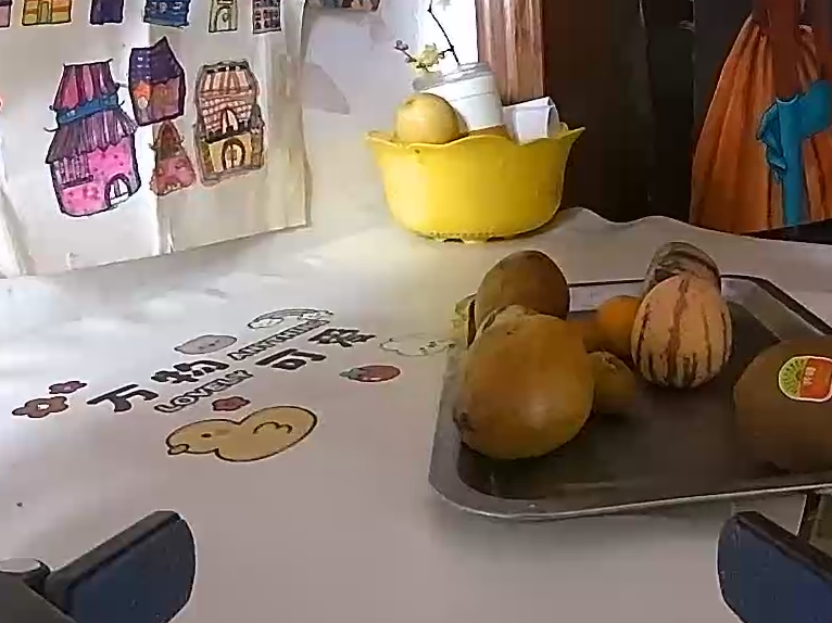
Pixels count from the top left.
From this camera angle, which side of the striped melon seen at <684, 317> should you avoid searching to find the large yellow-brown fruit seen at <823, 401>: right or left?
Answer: Left.
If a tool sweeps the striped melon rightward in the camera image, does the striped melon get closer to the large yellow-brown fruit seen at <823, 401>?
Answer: Yes.
